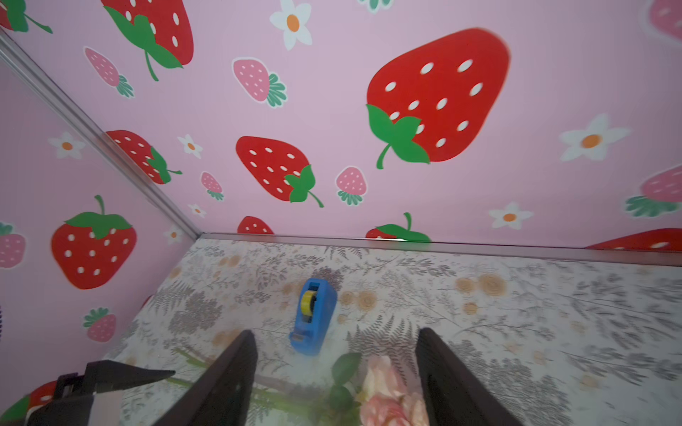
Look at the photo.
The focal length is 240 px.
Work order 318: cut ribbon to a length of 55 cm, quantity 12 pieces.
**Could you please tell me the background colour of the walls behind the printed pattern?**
Light pink

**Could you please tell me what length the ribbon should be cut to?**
55 cm

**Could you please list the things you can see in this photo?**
There is a blue object with a yellow part, a pink flower with green leaves and stems, a patterned surface, strawberry-print walls and dark gripper fingers.

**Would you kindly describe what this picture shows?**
A gripper's dark fingers reach over a patterned surface holding an artificial-looking flower and a small two-coloured item, with decorated walls behind.

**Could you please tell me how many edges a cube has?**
A cube has twelve edges.

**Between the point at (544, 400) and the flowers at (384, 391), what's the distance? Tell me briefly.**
approx 19.7 cm

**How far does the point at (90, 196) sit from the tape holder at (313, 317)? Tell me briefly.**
Close to 67.6 cm.

